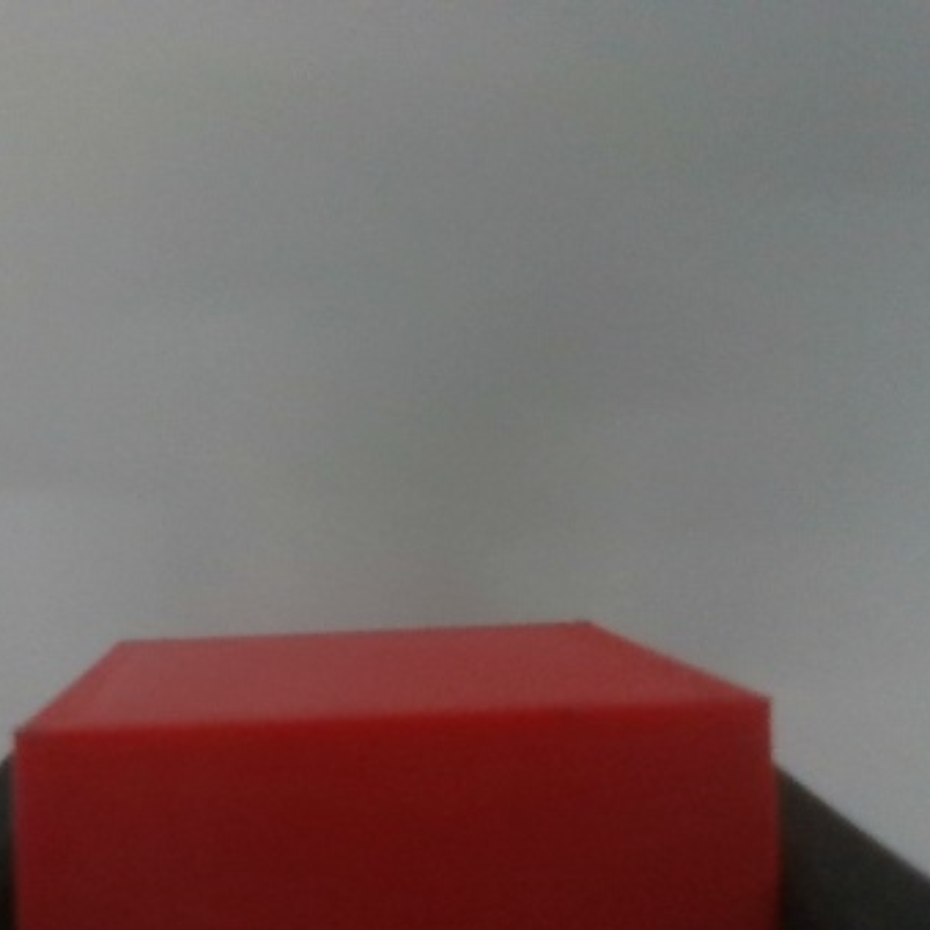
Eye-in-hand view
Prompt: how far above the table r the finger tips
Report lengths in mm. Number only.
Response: 61

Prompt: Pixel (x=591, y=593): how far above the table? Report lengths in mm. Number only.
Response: 0

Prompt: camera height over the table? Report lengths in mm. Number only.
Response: 182

